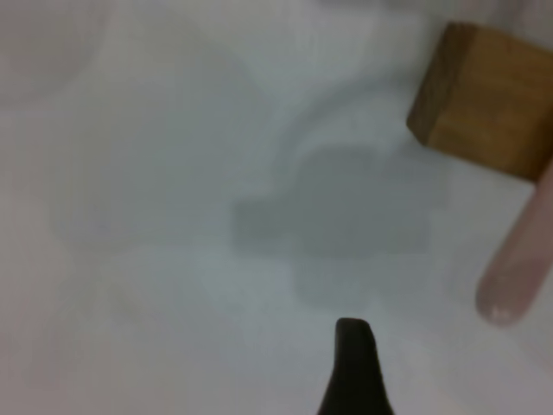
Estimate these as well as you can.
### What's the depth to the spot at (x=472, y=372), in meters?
0.194

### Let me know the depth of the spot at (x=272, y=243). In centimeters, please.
18.2

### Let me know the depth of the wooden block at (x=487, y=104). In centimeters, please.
14.5

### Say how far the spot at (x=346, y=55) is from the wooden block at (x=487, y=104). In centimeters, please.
4.3

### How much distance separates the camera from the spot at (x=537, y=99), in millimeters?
144

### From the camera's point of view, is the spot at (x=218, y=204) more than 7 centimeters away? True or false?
True

